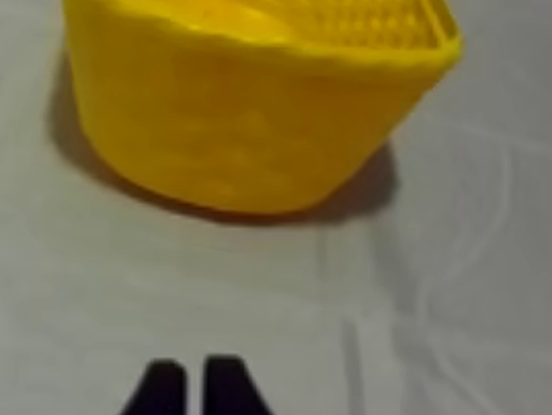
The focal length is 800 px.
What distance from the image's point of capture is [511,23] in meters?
0.65

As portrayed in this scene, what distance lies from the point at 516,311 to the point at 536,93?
232mm

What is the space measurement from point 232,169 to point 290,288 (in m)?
0.06

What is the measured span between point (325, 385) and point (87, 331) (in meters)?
0.10

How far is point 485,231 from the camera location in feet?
1.43

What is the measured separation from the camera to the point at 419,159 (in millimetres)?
464

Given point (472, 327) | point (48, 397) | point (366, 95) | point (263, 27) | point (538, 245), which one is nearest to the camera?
point (48, 397)

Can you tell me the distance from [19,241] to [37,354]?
5.8cm

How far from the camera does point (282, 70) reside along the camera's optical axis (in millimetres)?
303

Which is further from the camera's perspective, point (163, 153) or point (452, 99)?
point (452, 99)

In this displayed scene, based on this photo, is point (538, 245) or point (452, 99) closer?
point (538, 245)

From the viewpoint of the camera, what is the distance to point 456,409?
1.118ft

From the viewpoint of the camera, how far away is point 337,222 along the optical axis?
0.40 meters

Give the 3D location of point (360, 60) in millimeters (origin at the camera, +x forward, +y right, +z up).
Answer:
(305, 33, 57)

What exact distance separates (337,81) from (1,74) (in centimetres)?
19.5

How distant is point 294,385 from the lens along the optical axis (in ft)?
1.06

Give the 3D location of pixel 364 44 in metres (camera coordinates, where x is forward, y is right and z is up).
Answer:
(0.444, 0.050, 0.092)

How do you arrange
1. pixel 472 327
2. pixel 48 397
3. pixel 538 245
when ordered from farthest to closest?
pixel 538 245
pixel 472 327
pixel 48 397

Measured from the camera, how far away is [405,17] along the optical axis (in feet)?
1.34

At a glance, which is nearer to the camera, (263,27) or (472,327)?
(472,327)

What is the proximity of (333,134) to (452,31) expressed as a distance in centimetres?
7.8

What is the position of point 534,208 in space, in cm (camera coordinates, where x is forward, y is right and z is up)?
(46.6, 15.7, 0.0)

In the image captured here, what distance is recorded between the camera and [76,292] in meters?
0.32
